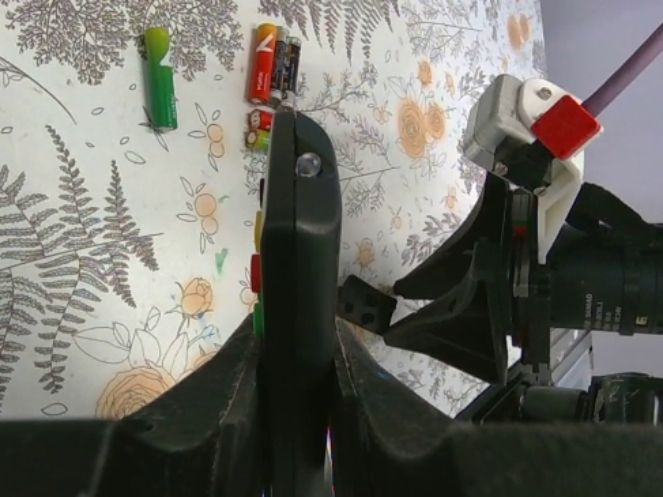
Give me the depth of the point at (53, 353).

19.1 cm

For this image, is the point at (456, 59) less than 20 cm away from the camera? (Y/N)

N

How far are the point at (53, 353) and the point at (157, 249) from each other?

6.1 cm

